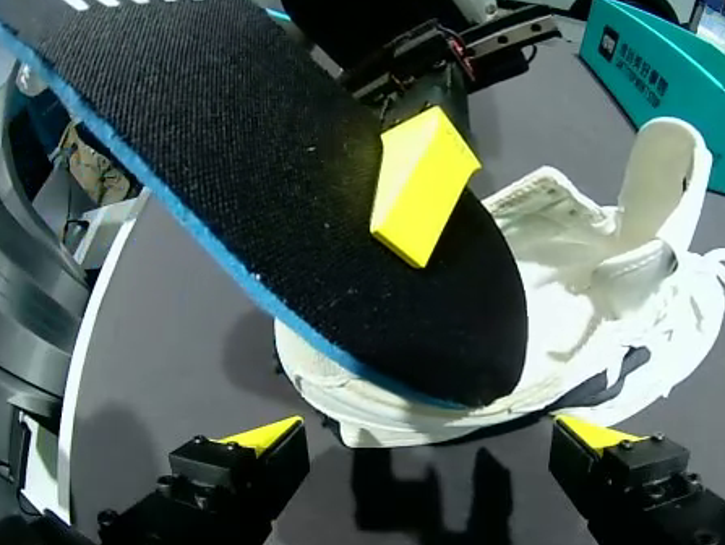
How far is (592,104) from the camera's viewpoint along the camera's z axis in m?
0.353

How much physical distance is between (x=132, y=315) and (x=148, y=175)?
0.297m

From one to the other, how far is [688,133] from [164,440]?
335 mm

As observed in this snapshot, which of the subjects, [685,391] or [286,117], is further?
[685,391]

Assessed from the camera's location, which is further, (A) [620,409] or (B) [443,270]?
(A) [620,409]

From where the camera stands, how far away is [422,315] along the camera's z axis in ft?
0.292

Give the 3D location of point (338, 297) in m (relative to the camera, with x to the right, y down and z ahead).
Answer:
(-0.005, 0.005, 0.072)

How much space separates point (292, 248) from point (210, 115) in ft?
0.107

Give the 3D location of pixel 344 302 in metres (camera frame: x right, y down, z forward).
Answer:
(-0.004, 0.006, 0.073)

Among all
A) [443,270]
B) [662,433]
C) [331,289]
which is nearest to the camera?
[331,289]

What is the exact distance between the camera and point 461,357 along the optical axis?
9.6 centimetres

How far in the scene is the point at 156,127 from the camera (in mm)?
51

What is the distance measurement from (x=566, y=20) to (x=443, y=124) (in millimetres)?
964

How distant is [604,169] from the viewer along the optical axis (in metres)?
0.282

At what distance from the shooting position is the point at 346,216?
7.9 cm

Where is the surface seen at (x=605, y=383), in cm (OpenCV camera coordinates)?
(11.1, 5.1, 12.4)

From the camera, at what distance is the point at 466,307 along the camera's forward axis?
102mm

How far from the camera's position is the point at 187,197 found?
0.053 m

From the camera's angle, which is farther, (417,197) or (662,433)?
(662,433)

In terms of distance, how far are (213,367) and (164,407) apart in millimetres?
57

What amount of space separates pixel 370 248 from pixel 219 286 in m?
0.224

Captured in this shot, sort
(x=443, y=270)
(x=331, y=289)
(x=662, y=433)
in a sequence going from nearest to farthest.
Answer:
(x=331, y=289), (x=443, y=270), (x=662, y=433)

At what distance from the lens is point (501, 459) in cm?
16.7
